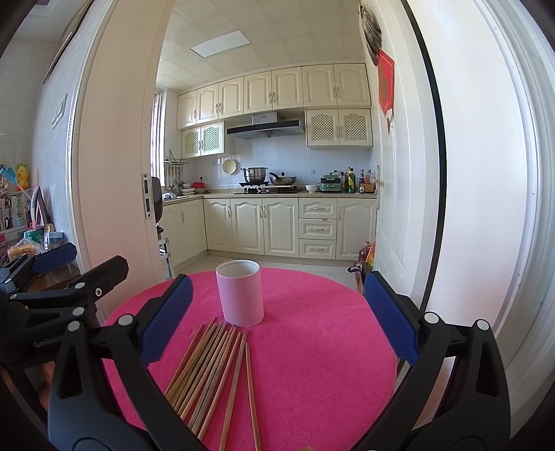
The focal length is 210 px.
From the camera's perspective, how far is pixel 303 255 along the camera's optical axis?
2348 millimetres

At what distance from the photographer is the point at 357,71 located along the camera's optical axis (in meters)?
1.907

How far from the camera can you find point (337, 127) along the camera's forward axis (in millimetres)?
2209

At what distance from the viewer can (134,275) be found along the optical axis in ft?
1.696

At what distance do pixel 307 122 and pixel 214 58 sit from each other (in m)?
1.313

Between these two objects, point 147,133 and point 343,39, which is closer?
point 147,133

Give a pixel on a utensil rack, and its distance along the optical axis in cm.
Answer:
(175, 170), 278.8 cm

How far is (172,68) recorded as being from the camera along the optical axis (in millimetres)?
1838

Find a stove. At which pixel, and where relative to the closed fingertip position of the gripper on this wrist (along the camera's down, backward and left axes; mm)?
(267,189), offset (-318, -2377, 140)

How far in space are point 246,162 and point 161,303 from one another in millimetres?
2904

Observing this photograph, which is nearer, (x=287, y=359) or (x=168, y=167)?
(x=287, y=359)

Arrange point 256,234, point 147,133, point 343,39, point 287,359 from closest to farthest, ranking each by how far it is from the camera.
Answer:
1. point 287,359
2. point 147,133
3. point 343,39
4. point 256,234

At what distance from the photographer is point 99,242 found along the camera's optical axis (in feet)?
1.324

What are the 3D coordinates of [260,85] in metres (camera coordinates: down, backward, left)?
(-1.552, -2.259, 0.227)

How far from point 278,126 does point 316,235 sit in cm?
127.7

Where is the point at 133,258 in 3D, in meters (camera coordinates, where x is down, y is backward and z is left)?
(0.135, -0.518, 0.436)

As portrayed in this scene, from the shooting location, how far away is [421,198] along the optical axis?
0.423 metres

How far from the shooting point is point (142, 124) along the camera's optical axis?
20.63 inches

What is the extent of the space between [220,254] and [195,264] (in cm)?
37.7
